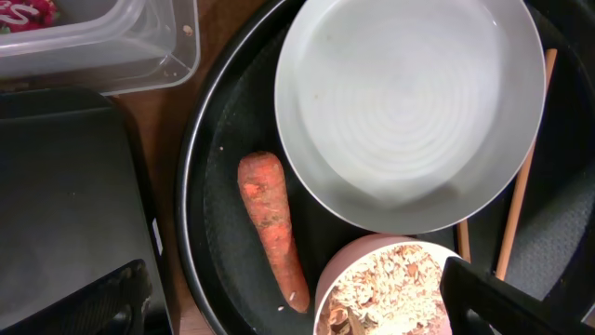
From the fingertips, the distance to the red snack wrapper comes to 213 millimeters.
